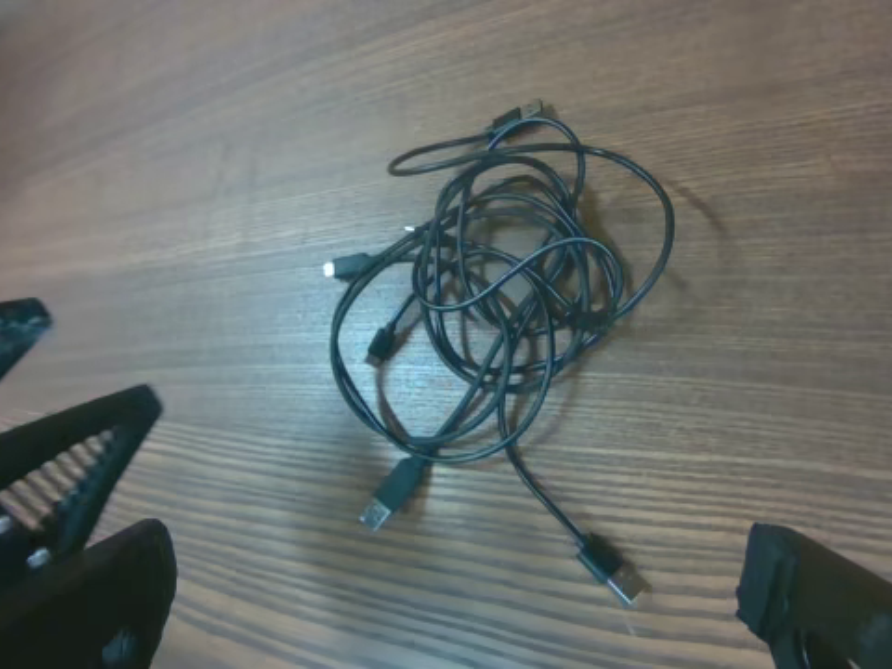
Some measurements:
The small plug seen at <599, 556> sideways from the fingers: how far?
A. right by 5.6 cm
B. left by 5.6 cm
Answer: A
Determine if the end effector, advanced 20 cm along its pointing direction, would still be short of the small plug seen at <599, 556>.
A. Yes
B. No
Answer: B
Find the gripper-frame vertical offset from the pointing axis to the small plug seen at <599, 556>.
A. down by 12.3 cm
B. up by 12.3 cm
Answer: A
